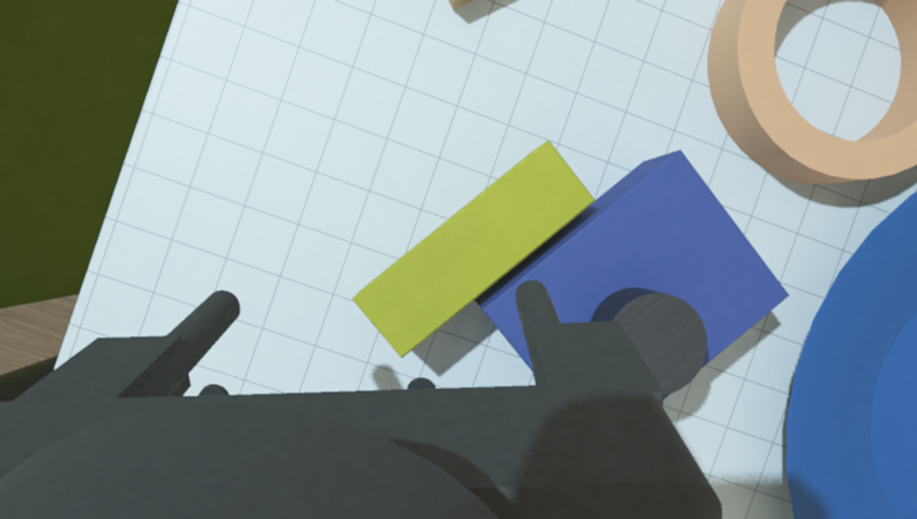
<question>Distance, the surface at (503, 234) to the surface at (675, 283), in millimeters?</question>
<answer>69 millimeters.</answer>
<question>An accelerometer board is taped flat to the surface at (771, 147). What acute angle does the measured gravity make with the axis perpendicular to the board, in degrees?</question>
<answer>89 degrees.</answer>
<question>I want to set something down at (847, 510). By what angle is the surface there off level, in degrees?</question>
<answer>23 degrees.</answer>
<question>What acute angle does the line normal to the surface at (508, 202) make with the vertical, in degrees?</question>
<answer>0 degrees.</answer>
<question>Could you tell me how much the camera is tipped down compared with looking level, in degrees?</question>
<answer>85 degrees.</answer>
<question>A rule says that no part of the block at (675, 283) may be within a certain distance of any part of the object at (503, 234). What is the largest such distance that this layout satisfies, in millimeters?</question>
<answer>4 millimeters.</answer>
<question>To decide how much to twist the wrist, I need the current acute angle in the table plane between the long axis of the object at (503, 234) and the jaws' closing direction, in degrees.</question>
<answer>37 degrees.</answer>
